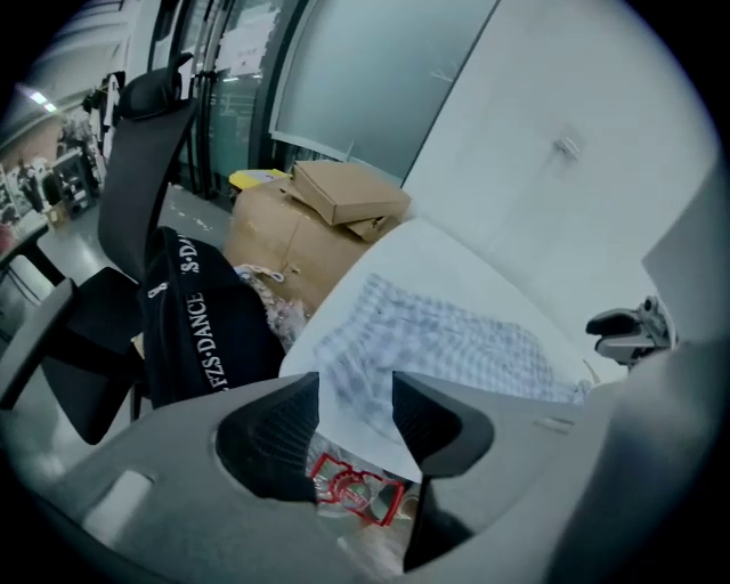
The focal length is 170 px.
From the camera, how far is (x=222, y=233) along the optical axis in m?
1.081

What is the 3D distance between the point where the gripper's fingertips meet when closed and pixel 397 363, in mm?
74

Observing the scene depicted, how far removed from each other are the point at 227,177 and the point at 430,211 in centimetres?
162.2

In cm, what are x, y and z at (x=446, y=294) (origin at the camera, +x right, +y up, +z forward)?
(15.1, -1.0, 28.9)

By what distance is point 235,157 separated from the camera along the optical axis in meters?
0.932

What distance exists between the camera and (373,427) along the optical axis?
12.4 cm

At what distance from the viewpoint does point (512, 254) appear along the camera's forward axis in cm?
49.2

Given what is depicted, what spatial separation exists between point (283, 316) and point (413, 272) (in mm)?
280

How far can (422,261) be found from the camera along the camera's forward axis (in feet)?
1.109

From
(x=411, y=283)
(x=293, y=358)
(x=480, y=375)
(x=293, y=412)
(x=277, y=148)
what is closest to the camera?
(x=293, y=412)

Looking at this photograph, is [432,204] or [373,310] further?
[432,204]

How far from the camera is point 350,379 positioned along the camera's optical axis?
147 millimetres

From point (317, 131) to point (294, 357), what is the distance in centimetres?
111.0

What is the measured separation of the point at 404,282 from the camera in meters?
0.269

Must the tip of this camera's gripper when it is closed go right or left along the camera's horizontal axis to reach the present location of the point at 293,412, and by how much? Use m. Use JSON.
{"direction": "left", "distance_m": 0.048}

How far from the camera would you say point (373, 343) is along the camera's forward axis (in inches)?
7.04

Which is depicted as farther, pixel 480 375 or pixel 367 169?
pixel 367 169

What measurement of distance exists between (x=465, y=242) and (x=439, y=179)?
0.757 feet

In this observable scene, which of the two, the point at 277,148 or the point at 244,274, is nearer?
the point at 244,274

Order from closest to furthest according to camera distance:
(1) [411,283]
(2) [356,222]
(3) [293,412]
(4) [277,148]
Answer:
(3) [293,412], (1) [411,283], (2) [356,222], (4) [277,148]

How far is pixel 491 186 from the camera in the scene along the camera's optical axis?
0.404 meters

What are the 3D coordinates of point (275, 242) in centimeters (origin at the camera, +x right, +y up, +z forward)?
(-22.1, 12.1, 41.0)

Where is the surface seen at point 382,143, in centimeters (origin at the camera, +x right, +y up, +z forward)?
(10.5, 72.1, 69.8)

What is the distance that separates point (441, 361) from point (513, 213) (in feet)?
1.830

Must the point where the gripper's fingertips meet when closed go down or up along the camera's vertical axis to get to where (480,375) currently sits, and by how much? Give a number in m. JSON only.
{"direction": "down", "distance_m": 0.064}

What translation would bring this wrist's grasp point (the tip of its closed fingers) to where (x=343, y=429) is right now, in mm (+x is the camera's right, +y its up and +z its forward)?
(-22, -60, 6)

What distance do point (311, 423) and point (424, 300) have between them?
218 millimetres
